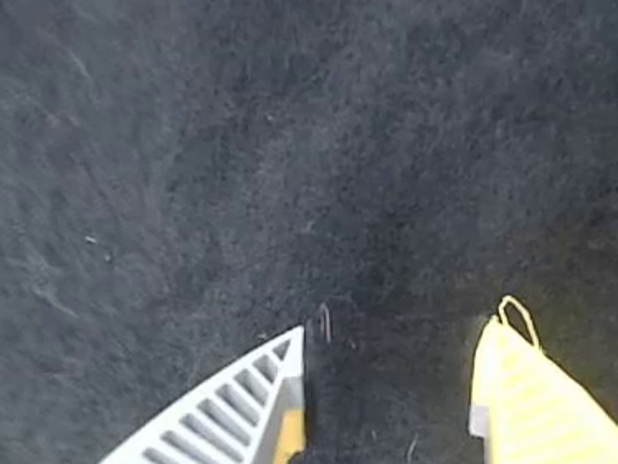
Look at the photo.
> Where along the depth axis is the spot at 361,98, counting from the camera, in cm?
~12.6 centimetres
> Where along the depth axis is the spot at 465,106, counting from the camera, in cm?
~12.5 centimetres
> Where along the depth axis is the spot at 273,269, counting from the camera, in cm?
~13.2 centimetres
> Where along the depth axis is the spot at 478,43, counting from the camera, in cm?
~12.3 centimetres
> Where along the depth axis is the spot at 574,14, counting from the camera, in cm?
~12.0 centimetres
